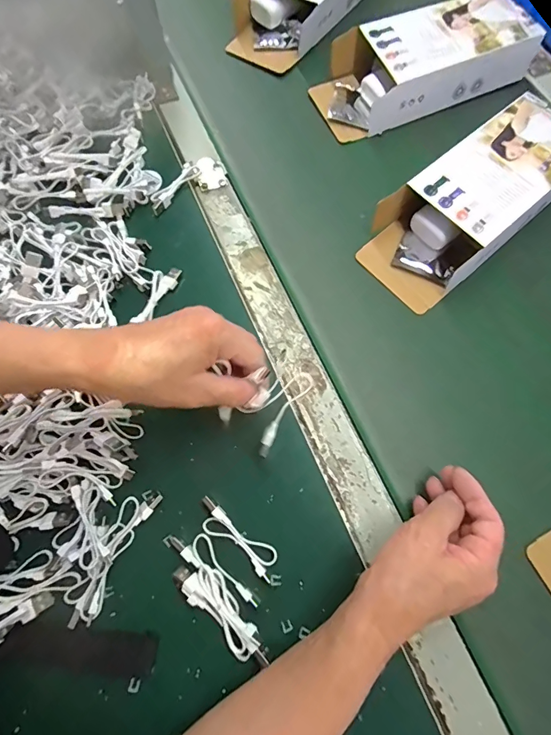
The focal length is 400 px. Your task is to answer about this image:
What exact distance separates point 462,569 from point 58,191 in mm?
493

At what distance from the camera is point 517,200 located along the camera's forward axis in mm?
376

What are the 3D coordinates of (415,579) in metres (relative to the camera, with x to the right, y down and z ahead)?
(0.086, 0.129, 0.247)

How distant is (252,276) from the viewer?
0.41 meters

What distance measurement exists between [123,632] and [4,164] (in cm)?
48.0

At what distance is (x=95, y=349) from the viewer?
0.804ft

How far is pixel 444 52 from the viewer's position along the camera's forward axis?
0.44 metres

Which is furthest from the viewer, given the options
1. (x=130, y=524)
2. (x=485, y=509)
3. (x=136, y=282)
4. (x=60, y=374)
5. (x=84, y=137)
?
(x=84, y=137)

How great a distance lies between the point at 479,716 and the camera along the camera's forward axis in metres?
0.28

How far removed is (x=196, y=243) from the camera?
41.7 cm

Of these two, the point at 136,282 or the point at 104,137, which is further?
the point at 104,137

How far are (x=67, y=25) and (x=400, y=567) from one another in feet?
1.95

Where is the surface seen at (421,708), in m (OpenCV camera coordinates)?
(0.102, 0.239, 0.285)

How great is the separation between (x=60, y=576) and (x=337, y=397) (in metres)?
0.27

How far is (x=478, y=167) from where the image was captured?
38.8 centimetres

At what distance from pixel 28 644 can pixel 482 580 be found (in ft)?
1.08

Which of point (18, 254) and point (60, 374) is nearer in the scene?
point (60, 374)

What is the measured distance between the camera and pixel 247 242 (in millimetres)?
425

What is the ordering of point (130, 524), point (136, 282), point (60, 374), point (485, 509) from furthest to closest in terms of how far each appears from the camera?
point (136, 282), point (130, 524), point (485, 509), point (60, 374)

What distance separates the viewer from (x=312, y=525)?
32.9 cm

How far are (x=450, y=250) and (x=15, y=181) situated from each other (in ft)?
1.50

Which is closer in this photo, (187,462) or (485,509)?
(485,509)

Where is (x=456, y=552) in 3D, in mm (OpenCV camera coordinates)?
(118, 120, 262)
